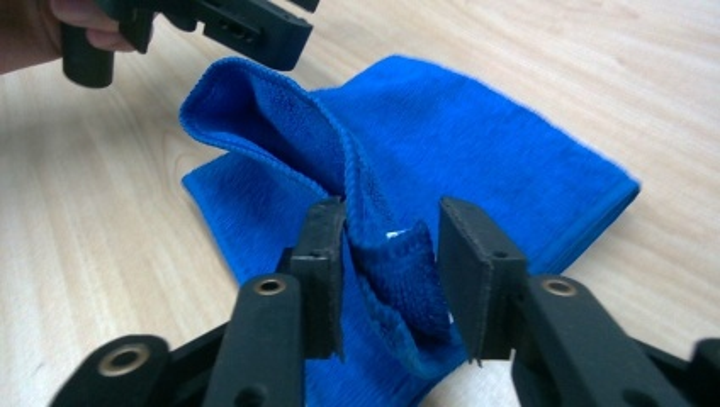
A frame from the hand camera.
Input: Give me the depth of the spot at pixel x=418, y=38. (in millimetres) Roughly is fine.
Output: Depth: 258 mm.
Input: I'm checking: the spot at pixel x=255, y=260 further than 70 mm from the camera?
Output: yes
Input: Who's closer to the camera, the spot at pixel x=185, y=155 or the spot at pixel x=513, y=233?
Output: The spot at pixel x=513, y=233 sits closer.
